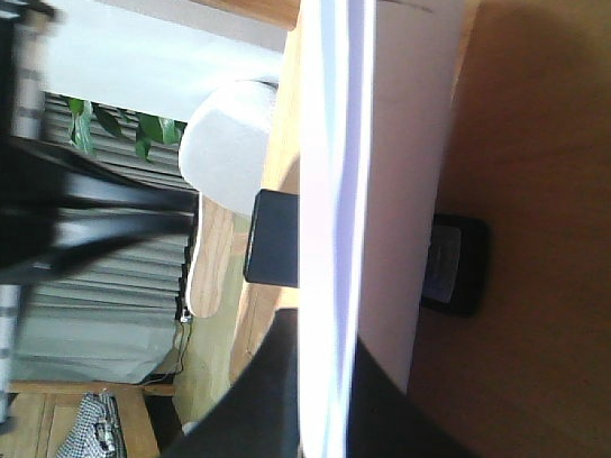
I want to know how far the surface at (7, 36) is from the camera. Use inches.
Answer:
Around 7.6 in.
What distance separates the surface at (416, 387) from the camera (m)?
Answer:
Around 0.227 m.
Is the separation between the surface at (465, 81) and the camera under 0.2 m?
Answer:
No.
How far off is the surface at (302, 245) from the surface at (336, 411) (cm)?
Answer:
Around 3.0 cm.
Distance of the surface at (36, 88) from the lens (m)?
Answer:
Around 0.198 m.
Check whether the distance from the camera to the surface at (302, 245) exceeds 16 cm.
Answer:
No.
